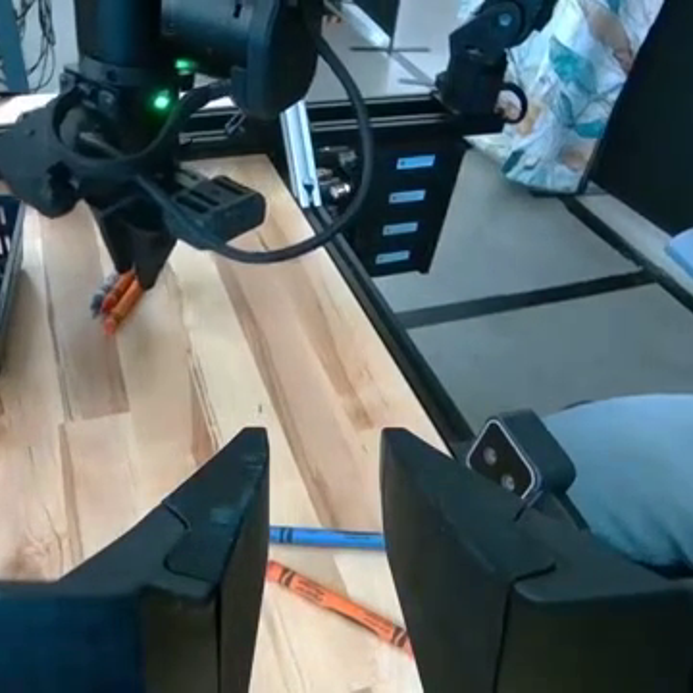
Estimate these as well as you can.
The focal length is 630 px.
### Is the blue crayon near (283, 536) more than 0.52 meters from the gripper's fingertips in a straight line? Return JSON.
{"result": false}

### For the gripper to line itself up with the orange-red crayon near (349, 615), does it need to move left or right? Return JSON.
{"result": "right"}

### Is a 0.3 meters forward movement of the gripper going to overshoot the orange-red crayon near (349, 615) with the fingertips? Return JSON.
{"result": true}

